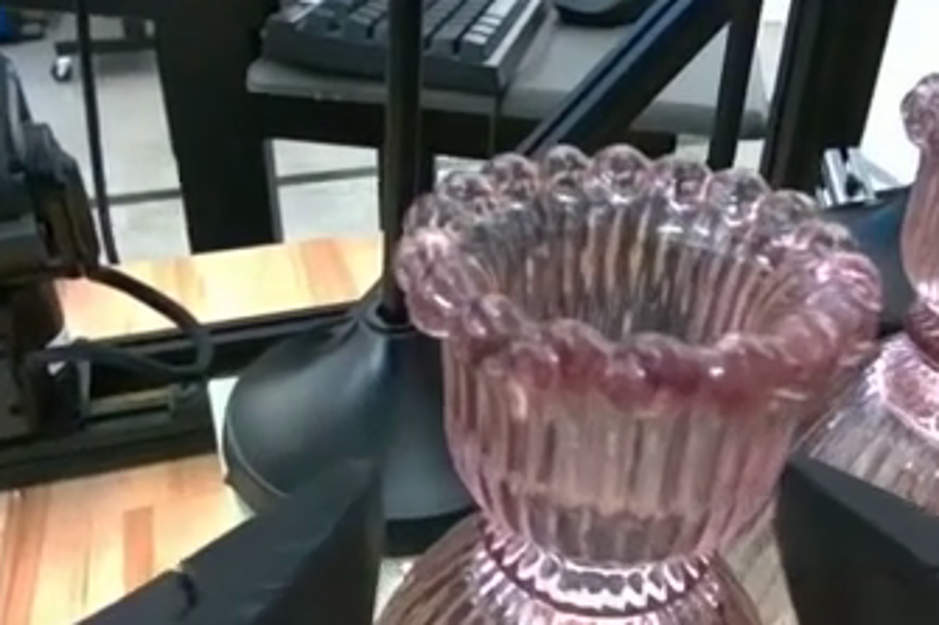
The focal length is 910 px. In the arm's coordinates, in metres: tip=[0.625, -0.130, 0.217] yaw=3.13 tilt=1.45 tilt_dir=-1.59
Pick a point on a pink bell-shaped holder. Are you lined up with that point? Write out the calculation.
Pink bell-shaped holder: at (601, 452)
Spot straight below the gripper: (585, 494)
Offset right in the picture ≈ -0.003 m
Offset up in the picture ≈ -0.030 m, after correcting for the viewing angle (in raw pixels, the point is above the landing spot)
Picture right, in the arm's axes = (cos(yaw), sin(yaw)) = (cos(3.13), sin(3.13)) = (-1.000, 0.012)
Picture up, in the arm's axes = (-sin(yaw), cos(yaw)) = (-0.012, -1.000)
Move = offset right × picture right + offset up × picture up = -0.003 × (-1.000, 0.012) + (-0.030) × (-0.012, -1.000) = (0.003, 0.030) m
Target = tip + move = (0.625, -0.130) + (0.003, 0.030) = (0.628, -0.100) m
Distance to move = √(0.003² + 0.030²) = 0.030 m
Lined up (within 0.02 m)? 0.030 ≥ 0.02, so no
